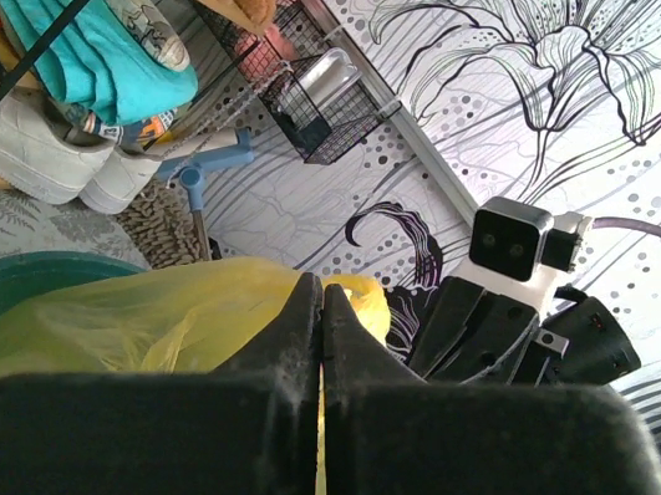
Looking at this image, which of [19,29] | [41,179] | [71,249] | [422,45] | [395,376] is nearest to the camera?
[395,376]

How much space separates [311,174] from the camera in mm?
886

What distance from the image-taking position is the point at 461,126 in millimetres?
792

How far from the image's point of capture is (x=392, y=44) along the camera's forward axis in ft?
2.652

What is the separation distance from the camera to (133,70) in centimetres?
51.2

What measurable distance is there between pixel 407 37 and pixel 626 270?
1.673 ft

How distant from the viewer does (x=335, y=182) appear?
2.868ft

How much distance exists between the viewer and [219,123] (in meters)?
0.907

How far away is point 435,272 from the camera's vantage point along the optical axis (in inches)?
32.99

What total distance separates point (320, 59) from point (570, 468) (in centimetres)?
72.4

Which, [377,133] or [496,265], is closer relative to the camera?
[496,265]

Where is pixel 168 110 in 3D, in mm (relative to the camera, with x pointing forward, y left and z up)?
(591, 200, 170)

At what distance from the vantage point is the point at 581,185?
74.7 centimetres

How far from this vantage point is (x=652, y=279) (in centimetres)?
73.1

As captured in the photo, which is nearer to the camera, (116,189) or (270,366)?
(270,366)

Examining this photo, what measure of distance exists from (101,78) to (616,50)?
708 mm

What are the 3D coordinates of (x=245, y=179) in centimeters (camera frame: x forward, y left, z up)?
(92.9, 16.3, 13.1)

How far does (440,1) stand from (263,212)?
0.477m

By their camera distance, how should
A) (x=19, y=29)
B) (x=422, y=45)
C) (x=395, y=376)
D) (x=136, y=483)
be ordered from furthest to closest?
(x=422, y=45), (x=19, y=29), (x=395, y=376), (x=136, y=483)

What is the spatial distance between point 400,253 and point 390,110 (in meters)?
0.246

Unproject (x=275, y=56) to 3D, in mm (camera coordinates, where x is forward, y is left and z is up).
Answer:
(681, 78, 272)

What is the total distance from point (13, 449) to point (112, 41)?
562 mm

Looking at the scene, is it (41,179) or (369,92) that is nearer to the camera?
(41,179)
